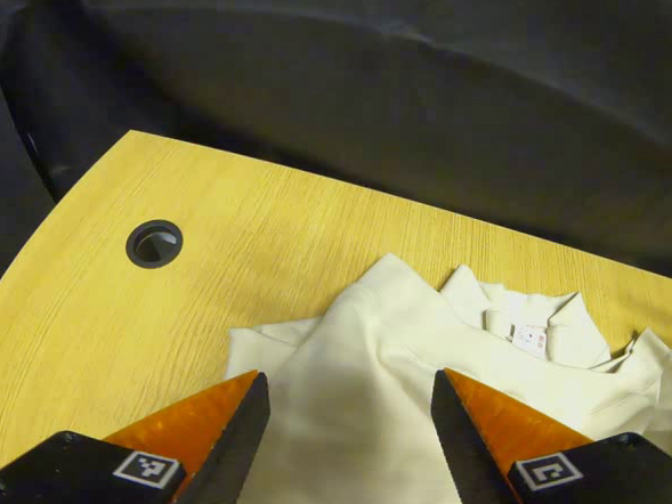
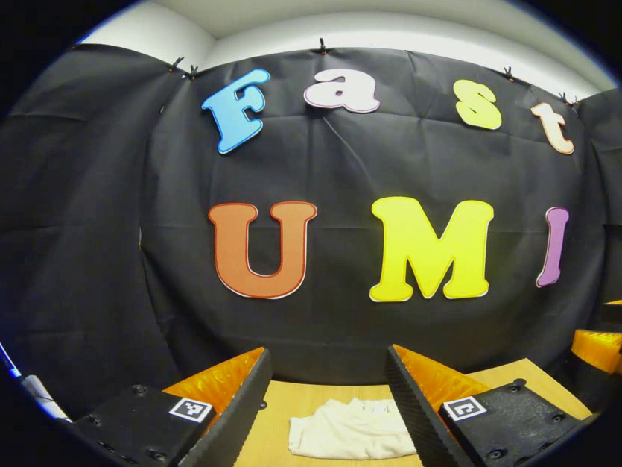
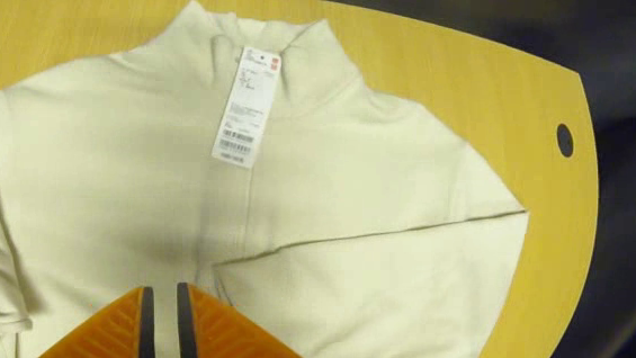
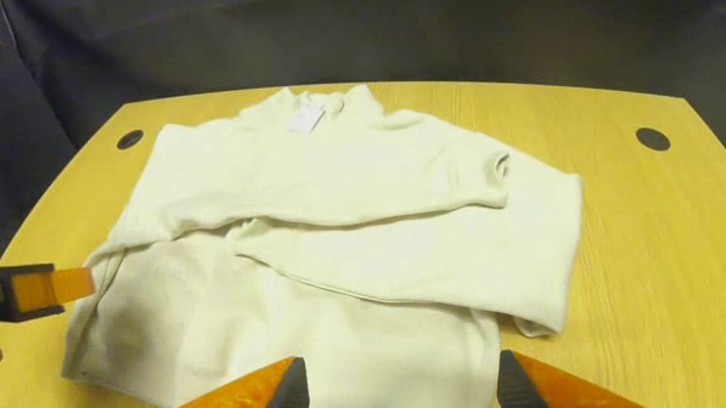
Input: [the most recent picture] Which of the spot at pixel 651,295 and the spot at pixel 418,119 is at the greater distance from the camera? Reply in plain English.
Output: That would be the spot at pixel 418,119.
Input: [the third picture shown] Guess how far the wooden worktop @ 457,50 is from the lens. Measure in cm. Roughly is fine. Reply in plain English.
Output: It's 46 centimetres away.
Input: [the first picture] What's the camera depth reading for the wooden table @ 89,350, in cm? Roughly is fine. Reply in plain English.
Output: The camera is 24 centimetres from the wooden table @ 89,350.
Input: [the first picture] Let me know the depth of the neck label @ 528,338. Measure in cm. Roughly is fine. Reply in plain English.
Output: Somewhere near 27 centimetres.
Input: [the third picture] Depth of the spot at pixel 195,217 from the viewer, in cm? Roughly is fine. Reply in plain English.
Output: Close to 29 centimetres.
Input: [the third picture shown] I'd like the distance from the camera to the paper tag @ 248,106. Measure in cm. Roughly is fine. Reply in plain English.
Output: The depth is 32 centimetres.
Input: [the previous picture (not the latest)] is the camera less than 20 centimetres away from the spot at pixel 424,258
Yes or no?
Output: no
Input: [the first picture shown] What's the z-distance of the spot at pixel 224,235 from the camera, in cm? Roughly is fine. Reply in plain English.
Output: It's roughly 32 centimetres from the lens.
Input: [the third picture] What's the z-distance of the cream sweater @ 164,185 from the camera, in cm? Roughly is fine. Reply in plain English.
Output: Maybe 28 centimetres.
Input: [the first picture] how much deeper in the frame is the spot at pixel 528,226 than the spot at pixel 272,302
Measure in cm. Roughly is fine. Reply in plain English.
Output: Approximately 6 centimetres.
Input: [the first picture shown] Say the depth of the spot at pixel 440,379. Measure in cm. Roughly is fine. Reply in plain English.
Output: 14 centimetres or so.
